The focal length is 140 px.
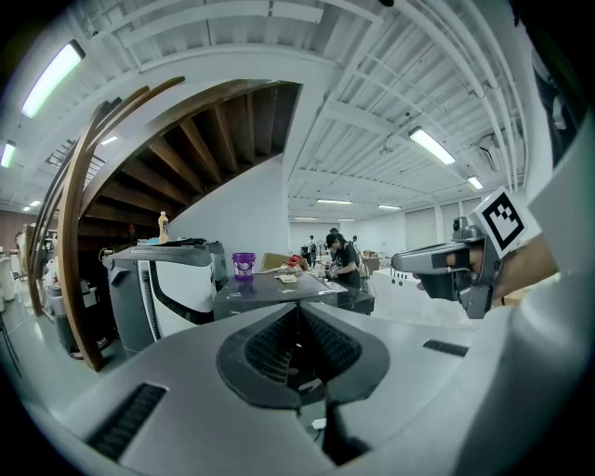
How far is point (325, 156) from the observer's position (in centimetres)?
237.0

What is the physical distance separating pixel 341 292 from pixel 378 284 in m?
2.231

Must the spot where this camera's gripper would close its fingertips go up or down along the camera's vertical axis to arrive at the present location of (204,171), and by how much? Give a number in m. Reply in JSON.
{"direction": "up", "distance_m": 0.813}

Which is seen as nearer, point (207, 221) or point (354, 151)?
point (207, 221)

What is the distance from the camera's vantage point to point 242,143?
4.668 ft

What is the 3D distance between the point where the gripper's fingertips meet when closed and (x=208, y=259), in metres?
0.972

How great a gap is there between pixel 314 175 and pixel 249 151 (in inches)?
70.76

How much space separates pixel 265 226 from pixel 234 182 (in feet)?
2.575

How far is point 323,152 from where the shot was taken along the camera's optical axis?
87.76 inches

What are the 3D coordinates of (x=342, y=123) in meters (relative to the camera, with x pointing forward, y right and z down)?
(1.555, 0.609, -1.514)

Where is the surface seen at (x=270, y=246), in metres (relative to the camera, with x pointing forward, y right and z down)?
(2.022, -0.396, 0.166)

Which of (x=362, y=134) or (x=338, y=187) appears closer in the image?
(x=362, y=134)

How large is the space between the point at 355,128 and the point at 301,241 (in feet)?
14.863

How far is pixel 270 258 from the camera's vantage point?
5.453 feet

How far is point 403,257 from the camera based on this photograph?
172 mm

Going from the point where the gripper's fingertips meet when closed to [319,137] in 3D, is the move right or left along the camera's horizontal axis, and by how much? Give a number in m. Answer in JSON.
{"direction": "right", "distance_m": 0.323}

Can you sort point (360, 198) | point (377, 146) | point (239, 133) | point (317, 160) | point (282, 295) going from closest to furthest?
point (282, 295) < point (239, 133) < point (377, 146) < point (317, 160) < point (360, 198)

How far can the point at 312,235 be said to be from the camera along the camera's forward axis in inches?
229.87

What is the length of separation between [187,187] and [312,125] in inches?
64.92

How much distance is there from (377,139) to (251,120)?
1.887m

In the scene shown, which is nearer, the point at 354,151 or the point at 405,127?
the point at 405,127

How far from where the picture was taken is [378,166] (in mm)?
2601

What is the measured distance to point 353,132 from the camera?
170.5 centimetres

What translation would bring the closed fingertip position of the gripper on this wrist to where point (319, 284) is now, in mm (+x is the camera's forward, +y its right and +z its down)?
(686, 121, 238)

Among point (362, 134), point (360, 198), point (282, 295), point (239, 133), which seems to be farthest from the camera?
point (360, 198)

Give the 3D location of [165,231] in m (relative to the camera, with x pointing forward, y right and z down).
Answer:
(0.746, -0.882, -0.030)

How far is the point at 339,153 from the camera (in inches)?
89.34
